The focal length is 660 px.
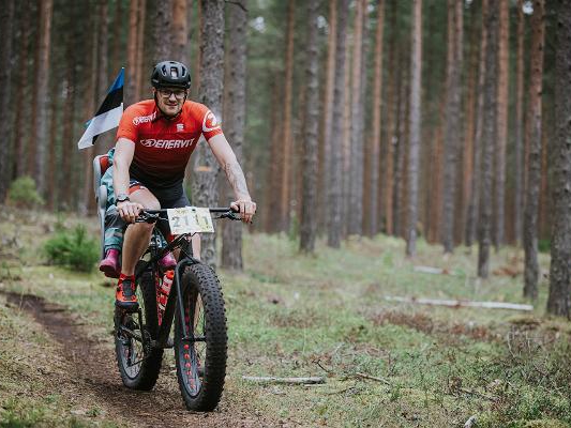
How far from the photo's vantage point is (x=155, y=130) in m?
5.78

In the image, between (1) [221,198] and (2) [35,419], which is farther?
(1) [221,198]

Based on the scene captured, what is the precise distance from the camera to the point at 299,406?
5.80 metres

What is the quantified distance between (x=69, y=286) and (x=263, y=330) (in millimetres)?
4607

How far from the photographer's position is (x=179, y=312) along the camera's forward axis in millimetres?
5411

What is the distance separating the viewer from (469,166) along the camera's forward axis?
1328 inches

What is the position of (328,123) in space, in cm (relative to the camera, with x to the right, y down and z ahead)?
(183, -387, 2824)

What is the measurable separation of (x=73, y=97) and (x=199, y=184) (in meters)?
19.9

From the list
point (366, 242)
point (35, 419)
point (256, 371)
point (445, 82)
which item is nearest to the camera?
point (35, 419)

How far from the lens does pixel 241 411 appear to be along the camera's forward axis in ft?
18.1

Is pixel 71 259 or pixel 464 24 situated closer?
pixel 71 259

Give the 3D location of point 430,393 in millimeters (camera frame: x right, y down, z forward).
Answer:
(1350, 1675, 6160)

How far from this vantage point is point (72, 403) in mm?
5189

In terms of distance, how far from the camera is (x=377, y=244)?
2932 cm

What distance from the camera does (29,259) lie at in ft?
44.7

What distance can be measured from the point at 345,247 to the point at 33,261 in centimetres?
1468

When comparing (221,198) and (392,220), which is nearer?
(221,198)

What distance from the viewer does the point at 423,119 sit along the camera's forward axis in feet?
148

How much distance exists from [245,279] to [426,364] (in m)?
6.76

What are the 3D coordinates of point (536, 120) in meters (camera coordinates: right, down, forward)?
(5.57, -2.08, 14.65)

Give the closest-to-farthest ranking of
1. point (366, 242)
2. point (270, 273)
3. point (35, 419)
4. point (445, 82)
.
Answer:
point (35, 419) < point (270, 273) < point (366, 242) < point (445, 82)

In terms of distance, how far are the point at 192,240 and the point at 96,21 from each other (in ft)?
91.3

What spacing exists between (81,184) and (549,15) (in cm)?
3873
